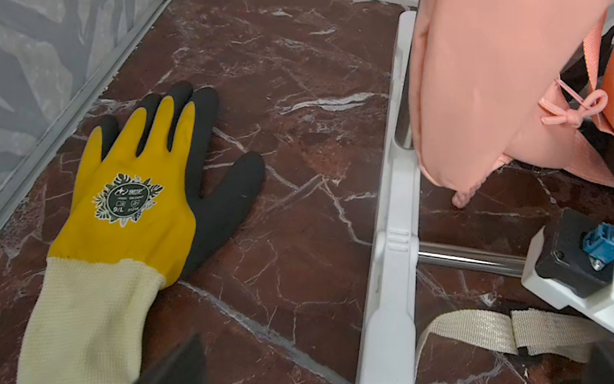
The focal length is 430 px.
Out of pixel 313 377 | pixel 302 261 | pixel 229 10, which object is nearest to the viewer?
pixel 313 377

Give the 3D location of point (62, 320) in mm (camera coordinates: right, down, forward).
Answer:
(-138, 67, 300)

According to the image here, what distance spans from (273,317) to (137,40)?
32.9 cm

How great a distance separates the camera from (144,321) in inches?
13.11

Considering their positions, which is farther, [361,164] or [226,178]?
[361,164]

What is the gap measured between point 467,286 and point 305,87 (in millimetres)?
243

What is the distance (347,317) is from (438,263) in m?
0.08

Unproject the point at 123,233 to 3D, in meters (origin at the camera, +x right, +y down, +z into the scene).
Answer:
(-0.121, 0.023, 0.333)

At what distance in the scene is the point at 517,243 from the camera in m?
0.35

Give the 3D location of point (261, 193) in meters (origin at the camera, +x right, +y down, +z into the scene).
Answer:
(-0.035, -0.001, 0.382)

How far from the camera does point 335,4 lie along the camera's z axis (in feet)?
1.72

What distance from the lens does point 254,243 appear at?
35.9 cm

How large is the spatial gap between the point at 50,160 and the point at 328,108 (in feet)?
0.78

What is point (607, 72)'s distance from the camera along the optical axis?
0.24m

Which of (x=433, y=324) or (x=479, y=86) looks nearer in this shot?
(x=479, y=86)

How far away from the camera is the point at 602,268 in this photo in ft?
0.65

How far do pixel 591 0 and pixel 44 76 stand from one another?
48.7cm

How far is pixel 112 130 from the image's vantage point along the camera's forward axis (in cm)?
39.7

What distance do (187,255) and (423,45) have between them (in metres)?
0.22

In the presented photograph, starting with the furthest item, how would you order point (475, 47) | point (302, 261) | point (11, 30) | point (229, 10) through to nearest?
point (229, 10), point (11, 30), point (302, 261), point (475, 47)

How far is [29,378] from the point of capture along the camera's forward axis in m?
0.29

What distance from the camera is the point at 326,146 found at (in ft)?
1.33

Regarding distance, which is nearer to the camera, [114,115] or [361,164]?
[361,164]
